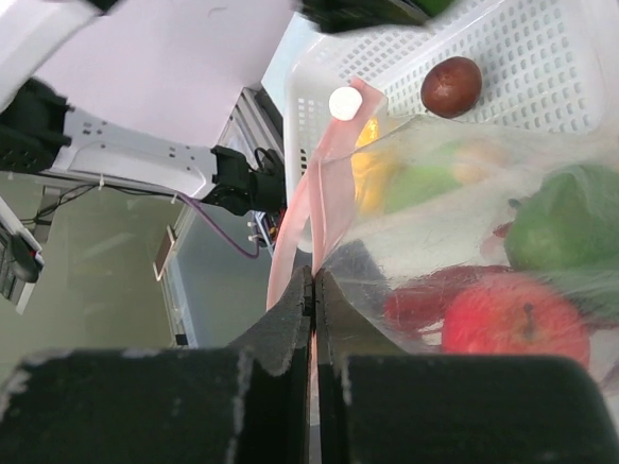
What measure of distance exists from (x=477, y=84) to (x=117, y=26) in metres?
0.620

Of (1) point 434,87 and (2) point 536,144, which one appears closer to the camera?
(2) point 536,144

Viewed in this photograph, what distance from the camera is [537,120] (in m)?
0.381

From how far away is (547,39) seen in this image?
38.2 cm

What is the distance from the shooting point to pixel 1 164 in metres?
0.451

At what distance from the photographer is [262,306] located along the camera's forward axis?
0.729m

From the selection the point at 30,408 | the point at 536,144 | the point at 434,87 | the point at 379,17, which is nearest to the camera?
the point at 30,408

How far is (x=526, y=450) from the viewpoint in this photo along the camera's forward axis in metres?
0.030

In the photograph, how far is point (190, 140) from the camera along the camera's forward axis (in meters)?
0.931

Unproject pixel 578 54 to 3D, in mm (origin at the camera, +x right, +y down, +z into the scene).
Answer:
(239, -158, 358)

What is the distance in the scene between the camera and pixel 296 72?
54.2 centimetres

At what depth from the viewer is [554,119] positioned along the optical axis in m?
0.368

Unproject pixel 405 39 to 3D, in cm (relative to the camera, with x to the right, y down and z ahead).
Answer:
(11.3, -22.7, 48.3)

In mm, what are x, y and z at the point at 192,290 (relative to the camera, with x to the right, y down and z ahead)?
(-274, 137, 984)

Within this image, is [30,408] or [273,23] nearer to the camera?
[30,408]

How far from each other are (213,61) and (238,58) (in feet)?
0.161

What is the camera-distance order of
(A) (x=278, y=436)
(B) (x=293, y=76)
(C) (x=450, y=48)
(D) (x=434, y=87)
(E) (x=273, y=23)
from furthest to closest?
1. (E) (x=273, y=23)
2. (B) (x=293, y=76)
3. (C) (x=450, y=48)
4. (D) (x=434, y=87)
5. (A) (x=278, y=436)

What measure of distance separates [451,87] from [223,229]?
594 mm

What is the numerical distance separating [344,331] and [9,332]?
5.239ft

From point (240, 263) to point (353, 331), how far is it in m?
0.739

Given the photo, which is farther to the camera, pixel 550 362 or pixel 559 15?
pixel 559 15

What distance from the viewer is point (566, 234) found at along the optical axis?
28.2cm

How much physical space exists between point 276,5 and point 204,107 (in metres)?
0.253
